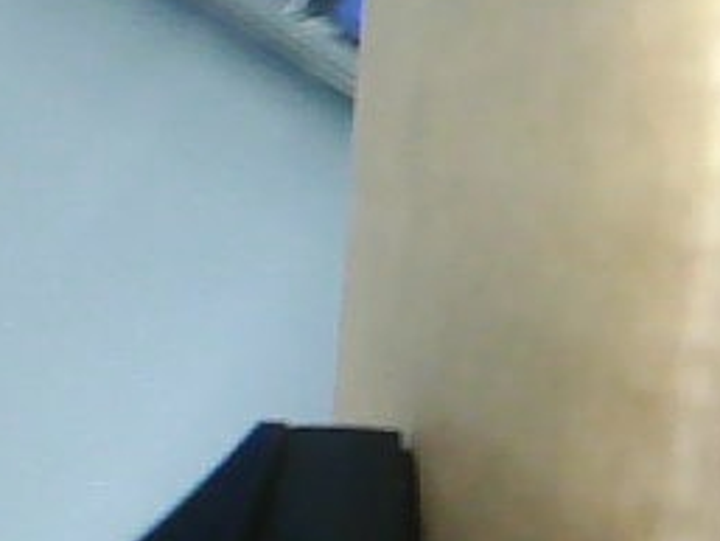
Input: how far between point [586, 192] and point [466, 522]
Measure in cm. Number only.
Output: 2.4
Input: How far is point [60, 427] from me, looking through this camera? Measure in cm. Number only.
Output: 110.1
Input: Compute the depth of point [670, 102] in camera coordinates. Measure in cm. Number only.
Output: 7.8
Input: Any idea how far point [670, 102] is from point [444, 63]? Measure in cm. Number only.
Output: 4.8
